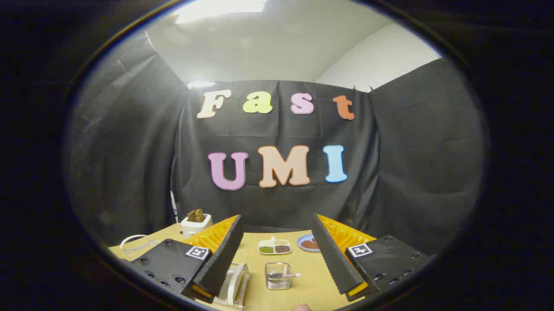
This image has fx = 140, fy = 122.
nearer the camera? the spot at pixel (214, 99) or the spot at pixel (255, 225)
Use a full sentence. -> In the depth comparison of the spot at pixel (214, 99) and the spot at pixel (255, 225), the closer one is the spot at pixel (255, 225).
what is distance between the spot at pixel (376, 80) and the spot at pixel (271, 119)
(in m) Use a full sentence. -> distance from the spot at pixel (376, 80) to the spot at pixel (271, 119) is roughly 1.226 m
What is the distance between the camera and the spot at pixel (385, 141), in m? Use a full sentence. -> The estimated depth of the spot at pixel (385, 141) from the camera is 0.914 m.
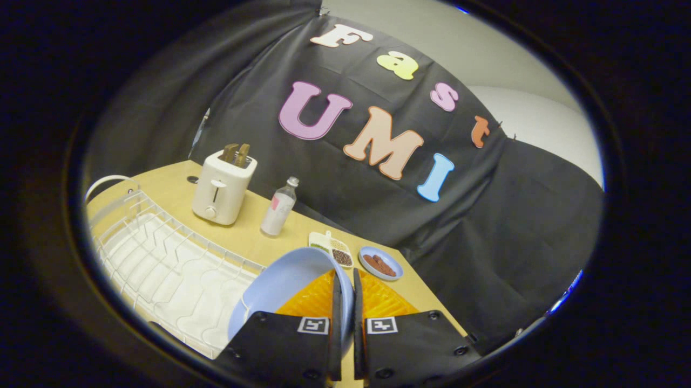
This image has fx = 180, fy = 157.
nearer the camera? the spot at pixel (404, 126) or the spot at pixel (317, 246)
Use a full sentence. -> In the depth comparison of the spot at pixel (404, 126) and the spot at pixel (317, 246), the closer one is the spot at pixel (317, 246).
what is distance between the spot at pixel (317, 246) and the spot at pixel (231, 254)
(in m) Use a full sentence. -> distance from the spot at pixel (317, 246) to the spot at pixel (231, 254) is roughly 0.313 m
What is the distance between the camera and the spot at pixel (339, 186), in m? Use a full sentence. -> The estimated depth of the spot at pixel (339, 186) from the camera is 0.845 m.
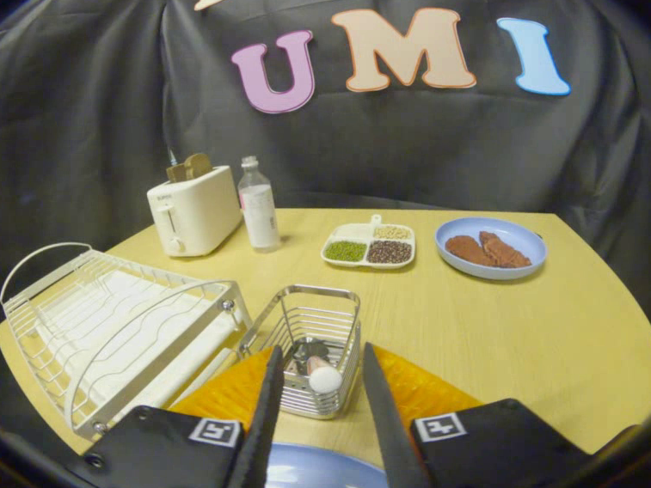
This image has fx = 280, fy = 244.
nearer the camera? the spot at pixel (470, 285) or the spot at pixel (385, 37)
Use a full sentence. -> In the depth comparison of the spot at pixel (470, 285) and the spot at pixel (385, 37), the closer one is the spot at pixel (470, 285).
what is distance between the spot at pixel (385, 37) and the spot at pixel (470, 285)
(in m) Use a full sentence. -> distance from the spot at pixel (385, 37) to the spot at pixel (470, 285) is roughly 0.735 m
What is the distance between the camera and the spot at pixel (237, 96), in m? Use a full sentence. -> The estimated depth of the spot at pixel (237, 96) from the camera is 0.766 m.
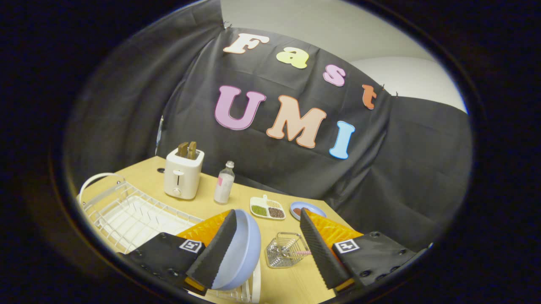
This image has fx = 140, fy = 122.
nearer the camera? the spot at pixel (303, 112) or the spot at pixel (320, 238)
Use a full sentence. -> In the depth comparison of the spot at pixel (303, 112) and the spot at pixel (320, 238), the closer one is the spot at pixel (320, 238).
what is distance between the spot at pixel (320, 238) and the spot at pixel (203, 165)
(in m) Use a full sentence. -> distance from the spot at pixel (320, 238) to the spot at pixel (203, 165) is roughly 0.901 m
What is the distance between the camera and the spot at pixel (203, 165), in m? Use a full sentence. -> The estimated depth of the spot at pixel (203, 165) from the camera is 0.836 m.
